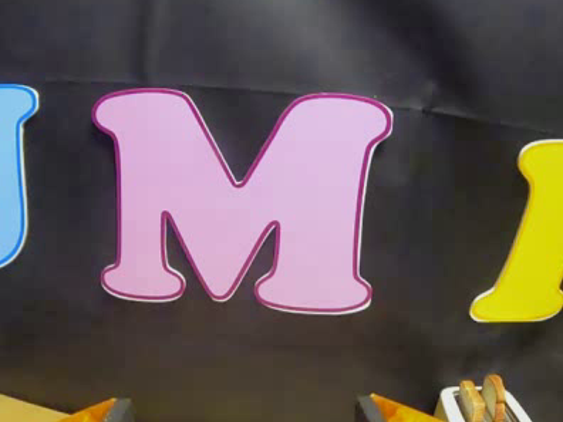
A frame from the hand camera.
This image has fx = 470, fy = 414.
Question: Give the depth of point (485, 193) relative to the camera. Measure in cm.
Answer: Approximately 53.7 cm

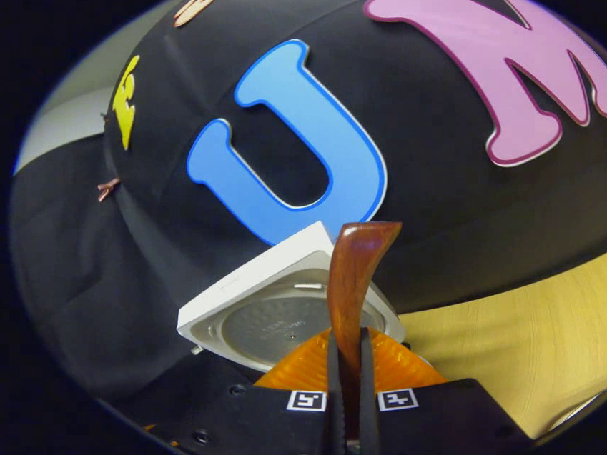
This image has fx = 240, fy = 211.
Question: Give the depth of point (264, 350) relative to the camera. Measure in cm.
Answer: Approximately 24.7 cm

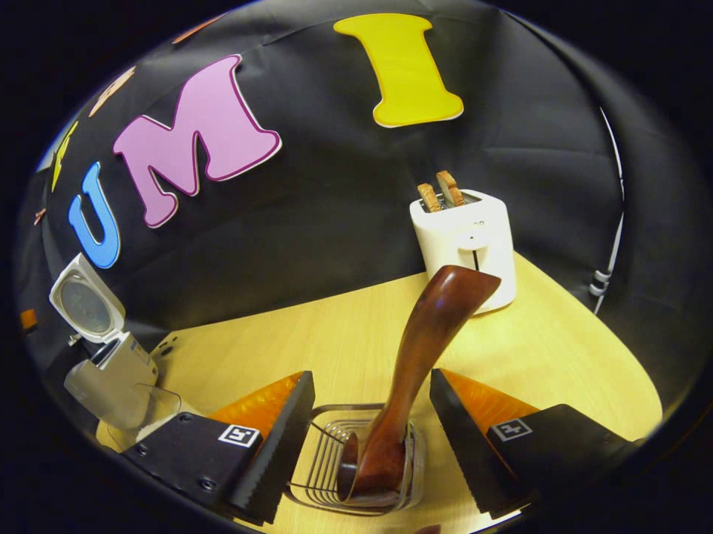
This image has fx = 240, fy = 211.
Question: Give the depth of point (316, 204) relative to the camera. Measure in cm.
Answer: Approximately 40.1 cm

